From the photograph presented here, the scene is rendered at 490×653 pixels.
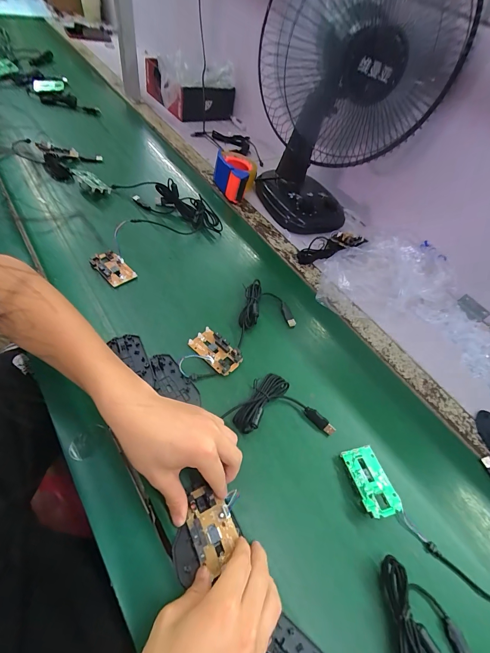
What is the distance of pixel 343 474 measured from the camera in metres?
0.384

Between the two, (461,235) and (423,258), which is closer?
(423,258)

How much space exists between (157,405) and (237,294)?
0.270 meters

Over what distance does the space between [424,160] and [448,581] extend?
0.751 metres

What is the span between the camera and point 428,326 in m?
0.583

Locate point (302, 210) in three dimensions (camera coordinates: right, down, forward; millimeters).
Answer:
(130, -264, 676)

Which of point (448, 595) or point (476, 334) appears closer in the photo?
point (448, 595)

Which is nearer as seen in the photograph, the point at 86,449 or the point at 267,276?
the point at 86,449

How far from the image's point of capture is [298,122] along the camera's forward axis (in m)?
0.561

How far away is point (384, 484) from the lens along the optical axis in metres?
0.370

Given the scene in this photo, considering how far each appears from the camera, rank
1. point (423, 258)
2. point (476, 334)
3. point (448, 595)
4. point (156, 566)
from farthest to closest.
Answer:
point (423, 258)
point (476, 334)
point (448, 595)
point (156, 566)

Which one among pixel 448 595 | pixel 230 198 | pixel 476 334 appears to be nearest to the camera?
pixel 448 595

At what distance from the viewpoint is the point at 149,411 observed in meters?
0.291

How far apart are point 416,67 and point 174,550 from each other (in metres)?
0.775

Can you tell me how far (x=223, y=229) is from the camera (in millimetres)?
659

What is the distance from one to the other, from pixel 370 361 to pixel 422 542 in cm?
24.4

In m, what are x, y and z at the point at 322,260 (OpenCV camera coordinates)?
(0.162, -0.137, 0.619)

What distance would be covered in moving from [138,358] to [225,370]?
0.125 m

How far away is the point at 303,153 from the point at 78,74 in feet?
2.369

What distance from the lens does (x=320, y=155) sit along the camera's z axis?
59.8 cm

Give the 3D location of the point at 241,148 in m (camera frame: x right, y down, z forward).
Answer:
(-0.011, -0.558, 0.930)

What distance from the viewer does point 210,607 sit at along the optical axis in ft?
0.733

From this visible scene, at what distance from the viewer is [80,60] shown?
83.4 centimetres
